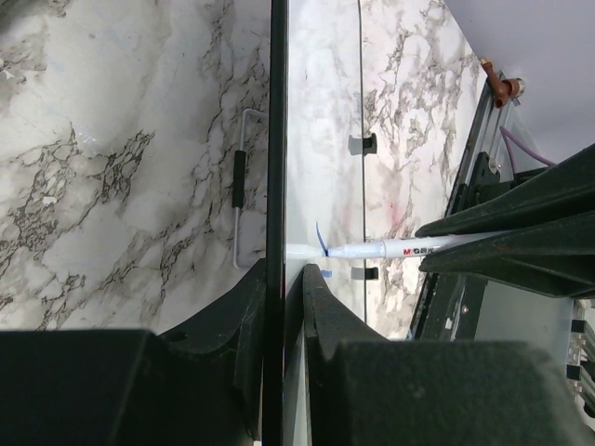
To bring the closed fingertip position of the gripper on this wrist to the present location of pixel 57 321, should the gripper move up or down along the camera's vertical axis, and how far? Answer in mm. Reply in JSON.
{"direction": "down", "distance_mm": 44}

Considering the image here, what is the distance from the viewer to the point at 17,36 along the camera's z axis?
0.244 meters

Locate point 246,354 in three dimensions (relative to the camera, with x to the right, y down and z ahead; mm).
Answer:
(-12, 28, 81)

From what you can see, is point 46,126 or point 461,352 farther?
point 46,126

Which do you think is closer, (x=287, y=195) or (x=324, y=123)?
(x=287, y=195)

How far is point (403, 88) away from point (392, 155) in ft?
0.363

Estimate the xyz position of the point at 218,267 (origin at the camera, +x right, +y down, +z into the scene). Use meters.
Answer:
(-0.071, 0.035, 0.317)

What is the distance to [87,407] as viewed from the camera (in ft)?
0.100

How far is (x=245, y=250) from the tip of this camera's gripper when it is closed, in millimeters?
191

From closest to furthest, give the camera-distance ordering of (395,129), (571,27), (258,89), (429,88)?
(258,89)
(395,129)
(429,88)
(571,27)

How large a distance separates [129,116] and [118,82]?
27 millimetres

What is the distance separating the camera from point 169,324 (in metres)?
0.286

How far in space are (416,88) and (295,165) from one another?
1.573ft

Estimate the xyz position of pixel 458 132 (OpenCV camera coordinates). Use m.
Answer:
(0.267, -0.160, 0.609)

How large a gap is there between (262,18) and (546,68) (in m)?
0.598

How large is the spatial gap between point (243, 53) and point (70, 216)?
0.722ft

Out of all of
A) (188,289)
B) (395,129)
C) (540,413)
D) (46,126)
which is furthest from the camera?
(395,129)

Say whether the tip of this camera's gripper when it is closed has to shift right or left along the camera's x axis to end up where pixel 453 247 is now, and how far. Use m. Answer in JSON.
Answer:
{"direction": "right", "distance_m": 0.082}

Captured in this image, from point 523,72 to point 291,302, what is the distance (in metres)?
0.804

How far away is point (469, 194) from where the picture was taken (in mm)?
601

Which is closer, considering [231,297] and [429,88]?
[231,297]

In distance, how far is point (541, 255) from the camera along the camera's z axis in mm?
157

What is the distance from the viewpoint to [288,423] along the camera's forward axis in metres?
0.109

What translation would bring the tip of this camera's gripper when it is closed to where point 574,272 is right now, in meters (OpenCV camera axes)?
(0.137, 0.003, 0.022)

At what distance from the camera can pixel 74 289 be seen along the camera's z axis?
9.80 inches

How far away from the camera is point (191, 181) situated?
1.018 feet

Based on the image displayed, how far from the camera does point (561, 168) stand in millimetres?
158
